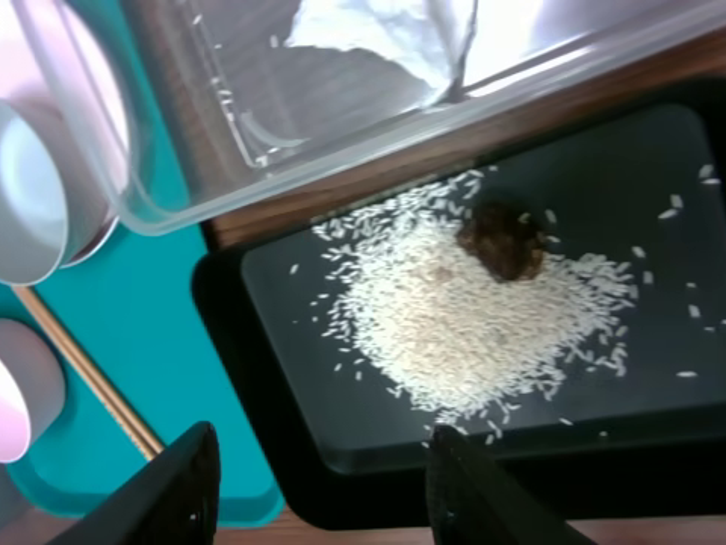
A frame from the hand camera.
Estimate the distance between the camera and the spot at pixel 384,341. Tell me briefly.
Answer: About 29.5 cm.
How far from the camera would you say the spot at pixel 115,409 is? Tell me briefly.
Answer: Around 37.3 cm.
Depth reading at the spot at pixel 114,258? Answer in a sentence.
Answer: The depth is 33.5 cm.
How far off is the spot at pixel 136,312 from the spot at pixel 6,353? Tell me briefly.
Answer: About 11.4 cm, straight-line.
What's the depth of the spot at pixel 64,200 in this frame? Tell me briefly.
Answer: Around 27.3 cm.
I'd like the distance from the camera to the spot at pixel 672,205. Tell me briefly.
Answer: 23.3 cm, roughly.
